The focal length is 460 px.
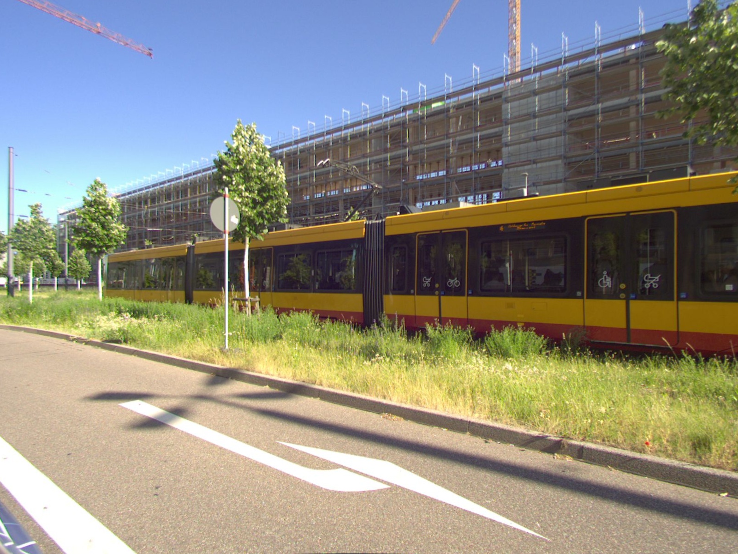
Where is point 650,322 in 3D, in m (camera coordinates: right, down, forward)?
(5.04, 0.78, 8.44)

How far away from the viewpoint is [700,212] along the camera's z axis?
26.3 ft

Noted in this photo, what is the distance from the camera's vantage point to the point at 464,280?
1127cm

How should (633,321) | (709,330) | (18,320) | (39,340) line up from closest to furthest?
(709,330), (633,321), (39,340), (18,320)

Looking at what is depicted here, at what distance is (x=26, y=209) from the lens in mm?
24520

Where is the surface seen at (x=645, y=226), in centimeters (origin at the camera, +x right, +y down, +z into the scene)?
(498, -88, 847)

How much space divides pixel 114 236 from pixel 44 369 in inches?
463

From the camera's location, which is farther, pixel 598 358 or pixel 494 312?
pixel 494 312

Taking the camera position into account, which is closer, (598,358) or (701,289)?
(701,289)

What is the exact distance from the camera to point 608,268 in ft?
31.4

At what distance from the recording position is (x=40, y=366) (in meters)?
8.05

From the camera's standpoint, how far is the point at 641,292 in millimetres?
8535

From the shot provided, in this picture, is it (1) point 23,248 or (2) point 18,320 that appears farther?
(1) point 23,248

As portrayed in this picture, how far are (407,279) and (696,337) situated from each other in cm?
689

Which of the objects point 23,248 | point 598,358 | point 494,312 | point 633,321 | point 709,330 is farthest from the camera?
point 23,248

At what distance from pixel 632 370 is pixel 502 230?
3.71 metres

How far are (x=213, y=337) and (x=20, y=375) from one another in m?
3.36

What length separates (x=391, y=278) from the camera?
12347mm

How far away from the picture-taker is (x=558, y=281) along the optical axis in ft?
32.7

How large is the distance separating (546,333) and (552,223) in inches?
87.6

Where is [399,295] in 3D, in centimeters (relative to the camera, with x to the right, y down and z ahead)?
(80, 47, 1221)

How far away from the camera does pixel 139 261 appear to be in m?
24.2

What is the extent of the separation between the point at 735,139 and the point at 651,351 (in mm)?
4157
